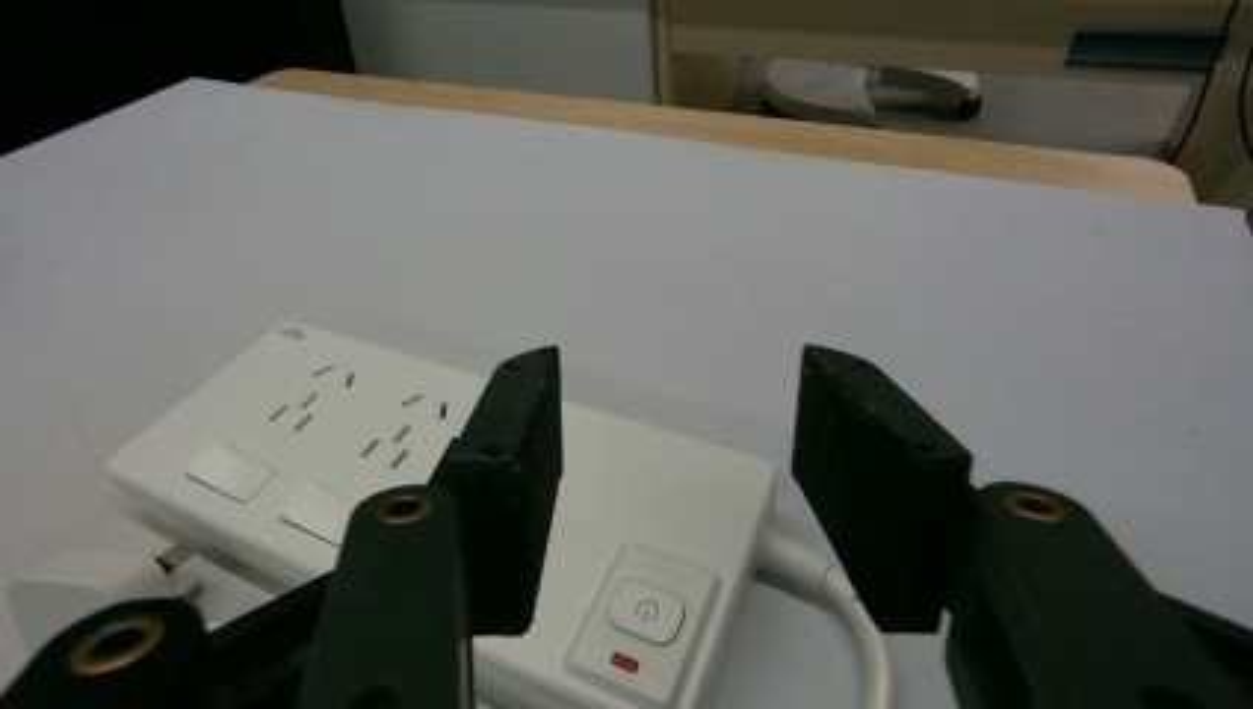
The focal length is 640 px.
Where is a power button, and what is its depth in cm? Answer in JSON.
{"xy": [645, 610], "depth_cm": 16.2}
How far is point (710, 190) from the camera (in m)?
0.370
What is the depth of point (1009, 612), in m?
0.056
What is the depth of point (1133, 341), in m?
0.254
